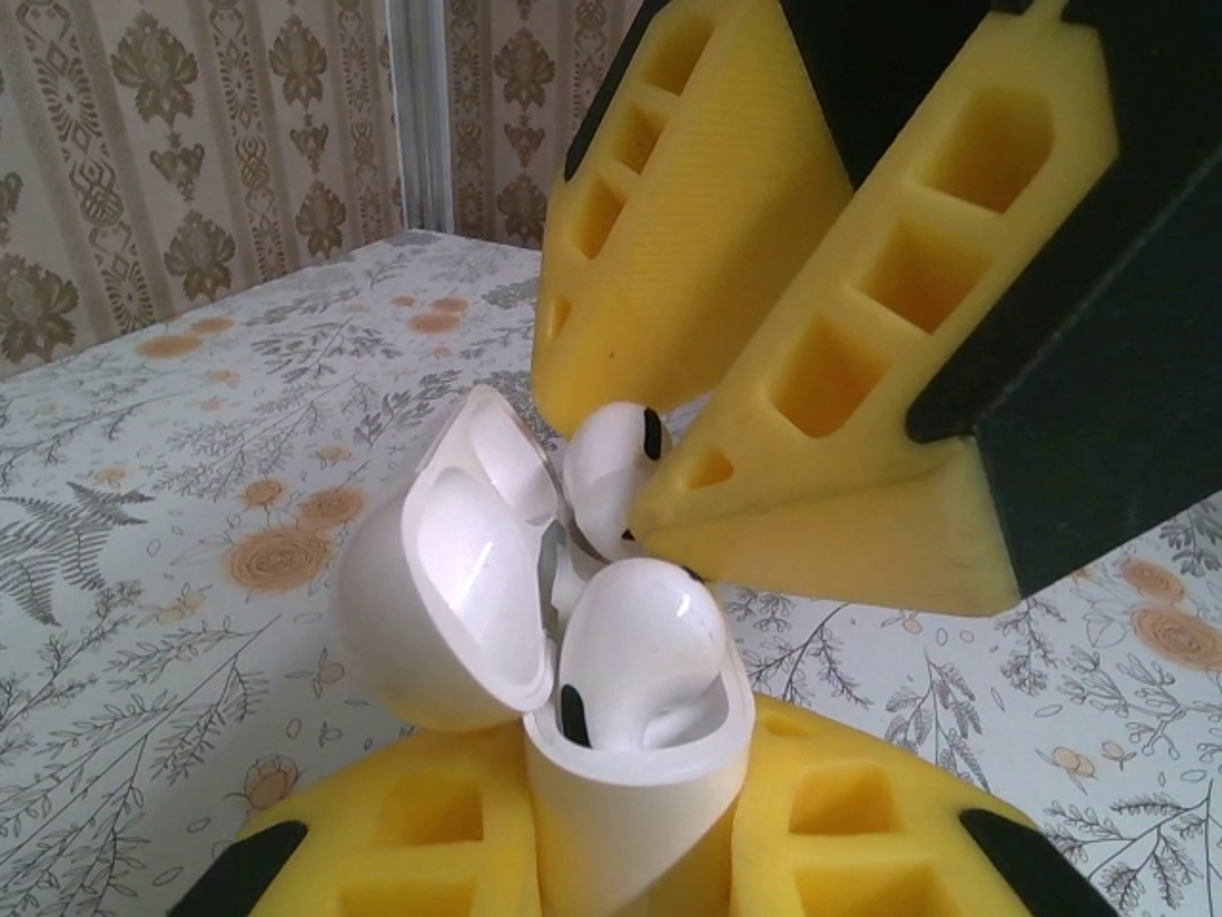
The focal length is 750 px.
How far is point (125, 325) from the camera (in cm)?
56.0
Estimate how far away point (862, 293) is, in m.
0.067
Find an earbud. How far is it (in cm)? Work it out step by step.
Pixel: (642, 654)
Edge pixels: (564, 636), (716, 680)
Size in the image = sqrt((716 - 564)^2 + (680 - 636)^2) = 158 px
True size ≈ 1.4 cm
Depth = focal length * true size / size in the image = 750 * 1.4 / 158 = 6.6 cm
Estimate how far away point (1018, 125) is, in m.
0.061
